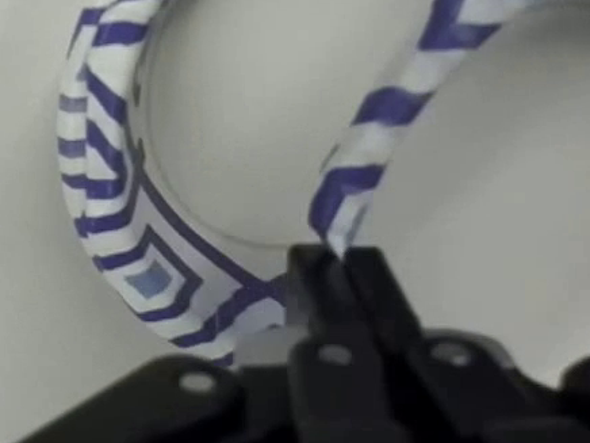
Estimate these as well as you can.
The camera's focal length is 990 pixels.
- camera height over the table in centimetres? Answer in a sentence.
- The camera is 23.9 cm above the table.
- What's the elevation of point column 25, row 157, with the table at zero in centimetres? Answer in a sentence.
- Point column 25, row 157 is 0.0 cm above the table.
